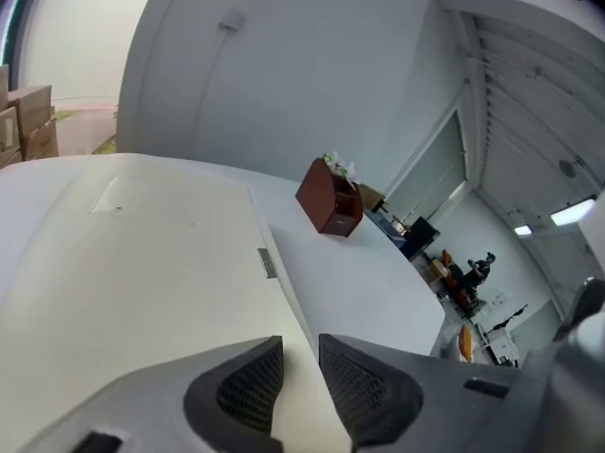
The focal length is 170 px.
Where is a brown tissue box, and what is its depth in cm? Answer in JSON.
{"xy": [330, 197], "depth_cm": 33.7}
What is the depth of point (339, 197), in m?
0.375
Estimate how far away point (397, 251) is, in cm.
54.3
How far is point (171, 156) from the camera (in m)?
0.672
